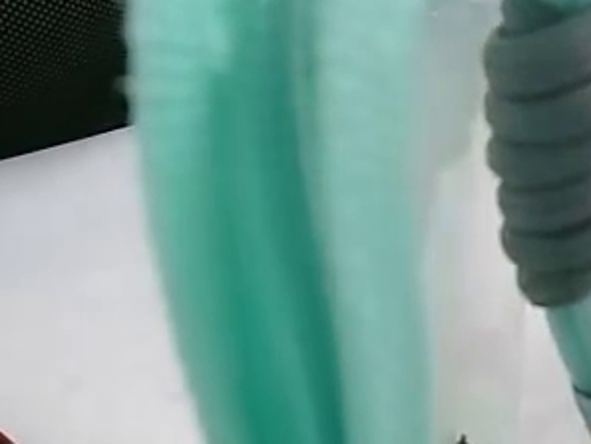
Does the spot at pixel (166, 361) fall at a range of less than 22 centimetres from the camera? -> Nope.
Estimate the camera's range to the spot at pixel (112, 353). Give it in centimetres. -> 35.9
distance from camera to the spot at pixel (331, 375) (centimetres)? -> 9.4
Report the depth value at the spot at pixel (233, 176). Give it in centimetres. -> 9.0
Give me the depth of the spot at pixel (391, 367). Give it in centimetres. -> 9.5
